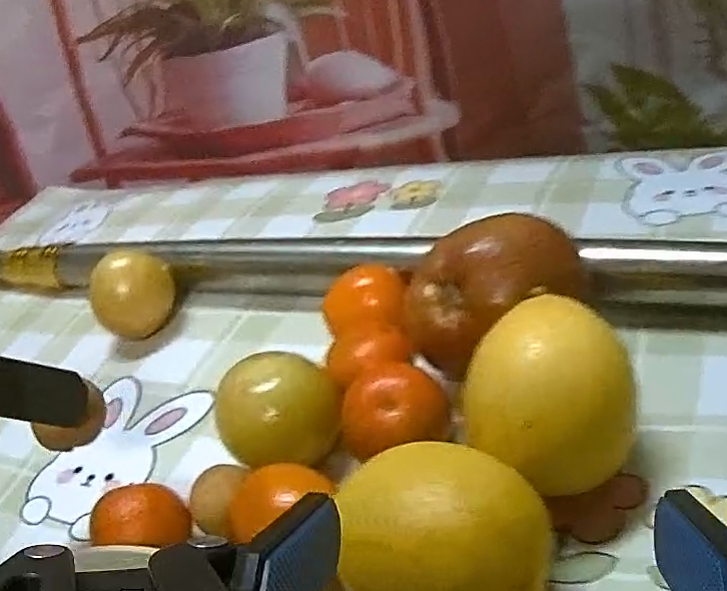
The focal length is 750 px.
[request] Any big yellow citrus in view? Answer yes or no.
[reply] yes
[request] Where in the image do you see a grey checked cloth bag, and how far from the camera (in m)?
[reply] I don't see the grey checked cloth bag anywhere in the frame.
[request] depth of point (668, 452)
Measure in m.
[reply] It's about 0.231 m away.
